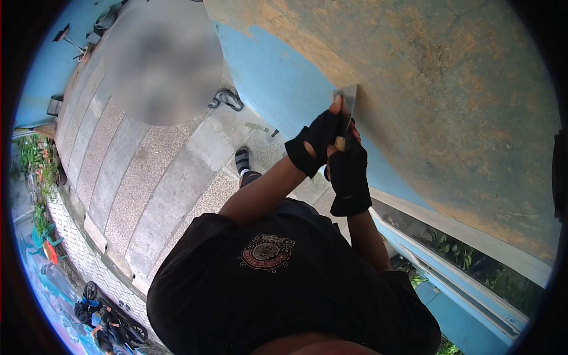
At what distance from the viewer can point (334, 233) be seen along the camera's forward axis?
0.369 metres

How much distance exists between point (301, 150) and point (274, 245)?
17.7 centimetres

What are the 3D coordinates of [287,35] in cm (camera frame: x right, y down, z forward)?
(-0.3, -25.7, 26.2)

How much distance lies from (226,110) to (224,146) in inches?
11.71

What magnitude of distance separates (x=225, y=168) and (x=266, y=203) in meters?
1.177

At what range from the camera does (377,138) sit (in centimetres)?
36.1

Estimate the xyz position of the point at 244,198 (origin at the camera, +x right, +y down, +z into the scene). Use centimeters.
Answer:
(-9.6, 4.9, 38.2)

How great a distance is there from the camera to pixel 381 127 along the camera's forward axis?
1.043ft

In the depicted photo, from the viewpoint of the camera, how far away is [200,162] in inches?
54.72

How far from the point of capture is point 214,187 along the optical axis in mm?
1444

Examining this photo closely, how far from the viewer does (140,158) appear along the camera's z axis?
1.270 meters

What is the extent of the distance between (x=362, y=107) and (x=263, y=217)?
308 millimetres

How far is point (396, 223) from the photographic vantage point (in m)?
1.751

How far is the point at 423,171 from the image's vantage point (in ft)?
1.007

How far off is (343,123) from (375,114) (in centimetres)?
6.5

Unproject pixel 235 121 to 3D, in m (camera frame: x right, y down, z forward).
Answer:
(-0.433, -0.441, 1.389)

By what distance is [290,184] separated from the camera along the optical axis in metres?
0.371
